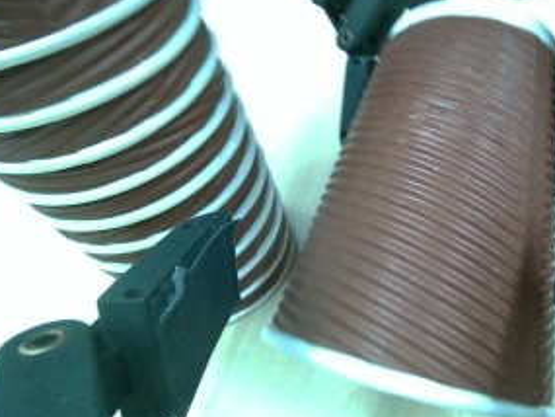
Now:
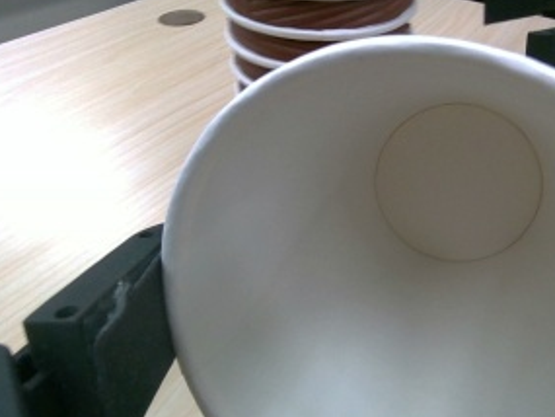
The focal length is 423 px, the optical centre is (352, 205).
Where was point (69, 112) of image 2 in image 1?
out of view
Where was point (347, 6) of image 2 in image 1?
[99, 112]
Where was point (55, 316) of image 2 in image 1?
on the gripper
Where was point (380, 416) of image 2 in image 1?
out of view
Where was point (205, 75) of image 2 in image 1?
hidden
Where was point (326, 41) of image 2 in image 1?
[95, 159]
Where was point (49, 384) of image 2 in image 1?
on the gripper
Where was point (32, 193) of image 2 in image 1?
out of view
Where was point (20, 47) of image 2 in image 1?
out of view
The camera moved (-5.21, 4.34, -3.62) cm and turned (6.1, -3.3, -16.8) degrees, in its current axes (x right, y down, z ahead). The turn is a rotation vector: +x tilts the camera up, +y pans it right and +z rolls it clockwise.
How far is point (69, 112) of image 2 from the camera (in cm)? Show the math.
Match in image 1: out of view, so can't triangulate
Estimated depth: about 32.5 cm
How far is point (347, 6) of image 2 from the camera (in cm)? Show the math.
Match in image 1: (99, 112)
Lens distortion: small
Without the rotation = (99, 112) rotated by (-6.1, 3.3, 16.8) degrees = (165, 98)
Shift in x = 165 - 347 = -182 px
Pixels from centre = 165 - 352 = -187 px
Depth = (focal length * move right - pixels from centre * move ahead) / shift = (423 * (-5.21) - (-187) * (-3.62)) / (-182) = (-2203.83 - 676.94) / (-182) = -2880.77 / (-182) = 15.8 cm
